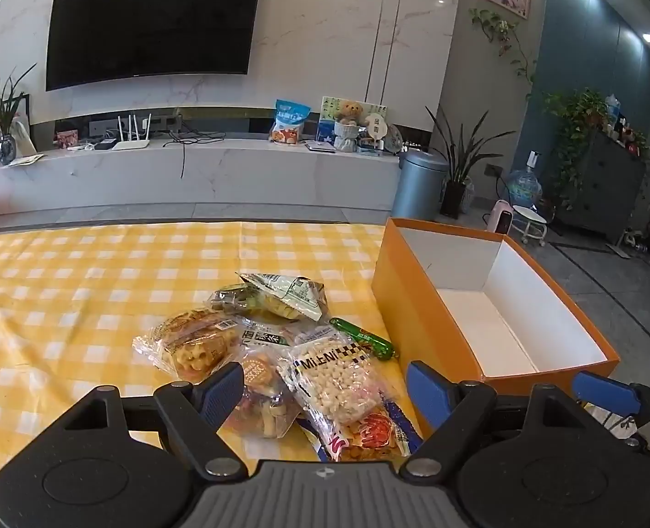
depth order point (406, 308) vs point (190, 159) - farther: point (190, 159)
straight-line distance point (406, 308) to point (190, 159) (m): 1.62
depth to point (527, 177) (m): 2.20
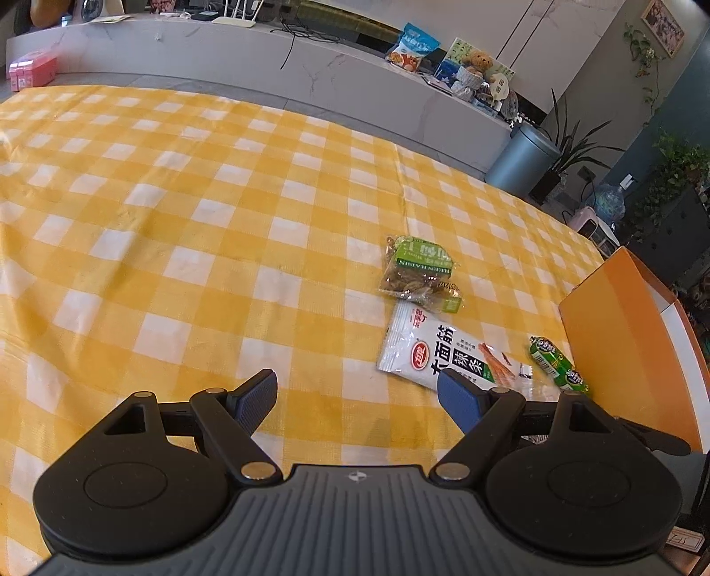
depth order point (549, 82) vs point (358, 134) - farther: point (549, 82)
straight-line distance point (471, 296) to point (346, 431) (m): 0.18
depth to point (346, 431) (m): 0.18
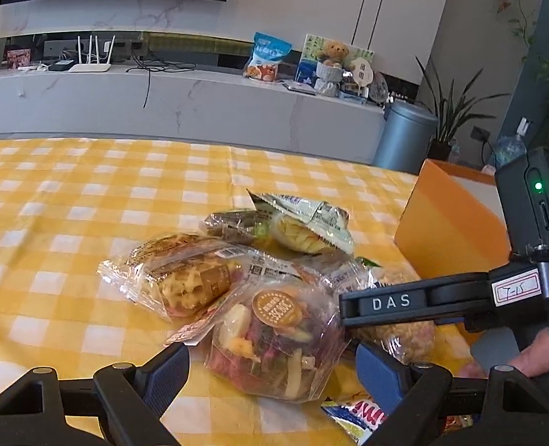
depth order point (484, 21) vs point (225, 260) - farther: point (484, 21)
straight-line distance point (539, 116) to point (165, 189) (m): 2.86
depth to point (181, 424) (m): 0.20
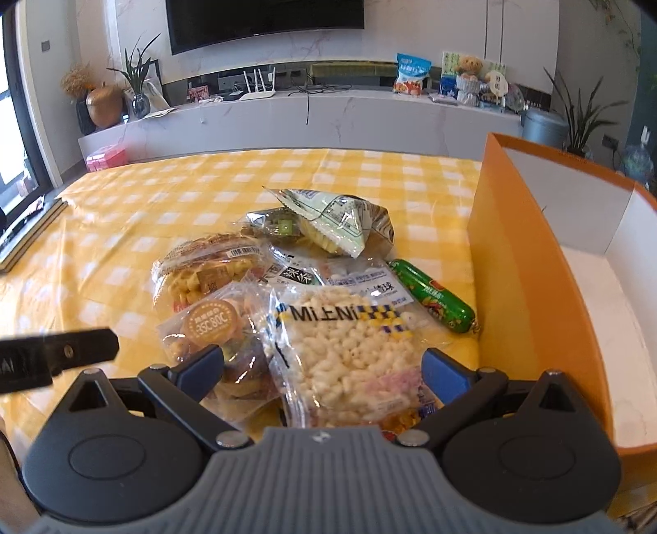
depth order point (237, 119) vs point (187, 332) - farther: point (237, 119)
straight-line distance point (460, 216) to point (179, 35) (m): 2.22
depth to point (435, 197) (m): 0.38
